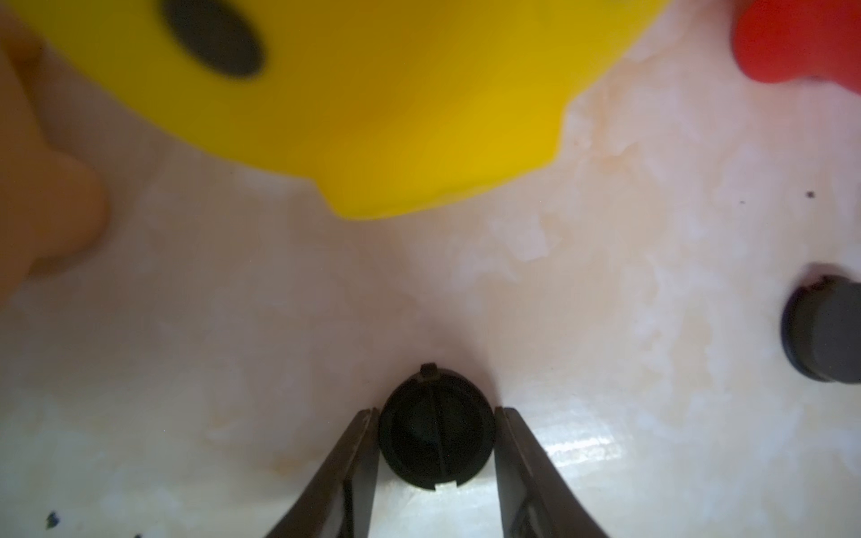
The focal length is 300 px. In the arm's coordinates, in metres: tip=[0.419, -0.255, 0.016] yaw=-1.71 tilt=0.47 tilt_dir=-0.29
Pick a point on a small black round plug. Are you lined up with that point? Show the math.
Small black round plug: at (436, 438)
Where the gripper would land: (433, 427)
Gap right in the image ≈ 0.000 m
Gap up in the image ≈ -0.001 m
Image right, in the arm's axes = (cos(yaw), sin(yaw)) = (cos(-1.71), sin(-1.71)) = (-0.139, -0.990)
Image up, in the arm's axes = (-sin(yaw), cos(yaw)) = (0.990, -0.139)
Move = gap right × image right + gap up × image up = 0.000 × (-0.139, -0.990) + (-0.001) × (0.990, -0.139) = (-0.001, 0.000) m
New position = tip + move = (0.419, -0.255) + (-0.001, 0.000) = (0.418, -0.255) m
Distance to move = √((-0.001)² + 0.000²) = 0.001 m
Lined up (within 0.02 m)? 0.001 < 0.02, so yes
